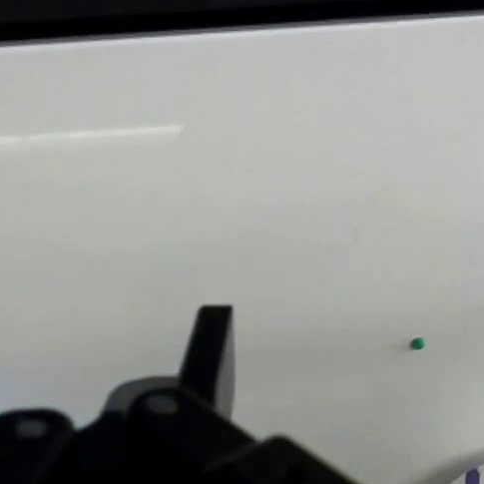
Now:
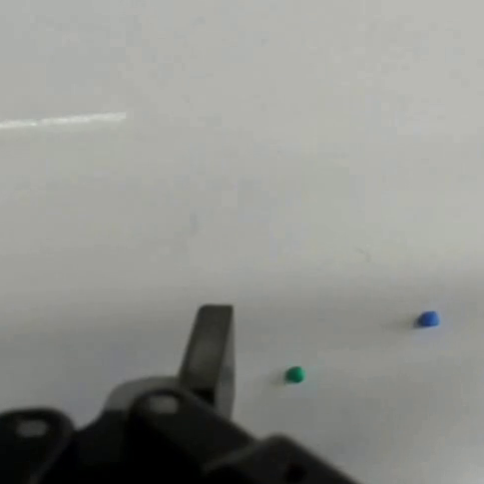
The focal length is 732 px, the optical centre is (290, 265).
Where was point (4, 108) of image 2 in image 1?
[238, 157]
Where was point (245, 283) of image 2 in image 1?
[389, 280]
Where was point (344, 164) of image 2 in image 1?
[463, 197]
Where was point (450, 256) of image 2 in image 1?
out of view
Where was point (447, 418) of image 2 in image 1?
out of view
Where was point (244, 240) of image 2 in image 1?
[391, 249]
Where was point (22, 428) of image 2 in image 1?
on the gripper
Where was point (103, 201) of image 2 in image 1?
[297, 220]
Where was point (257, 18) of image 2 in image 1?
[412, 100]
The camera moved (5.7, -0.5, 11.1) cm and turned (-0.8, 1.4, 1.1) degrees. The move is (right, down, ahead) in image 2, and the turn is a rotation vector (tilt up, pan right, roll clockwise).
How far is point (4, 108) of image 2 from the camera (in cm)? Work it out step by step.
Match in image 1: (238, 157)
Lens distortion: small
With the camera's turn undone = (238, 157) rotated by (0.8, -1.4, -1.1) degrees = (218, 147)
Shift in x = 218 - 4 = 214 px
Pixels from centre = 218 - 290 = -72 px
Depth = (focal length · move right - pixels from centre · move ahead) / shift = (732 · 5.7 - (-72) · 11.1) / 214 = (4172.4 - (-799.2)) / 214 = 4971.6 / 214 = 23.2 cm
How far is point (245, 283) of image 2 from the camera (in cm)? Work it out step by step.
Match in image 1: (389, 280)
Lens distortion: small
With the camera's turn undone = (389, 280) rotated by (0.8, -1.4, -1.1) degrees = (371, 268)
Shift in x = 371 - 245 = 126 px
Pixels from centre = 371 - 290 = 81 px
Depth = (focal length · move right - pixels from centre · move ahead) / shift = (732 · 5.7 - 81 · 11.1) / 126 = (4172.4 - 899.1) / 126 = 3273.3 / 126 = 26.0 cm
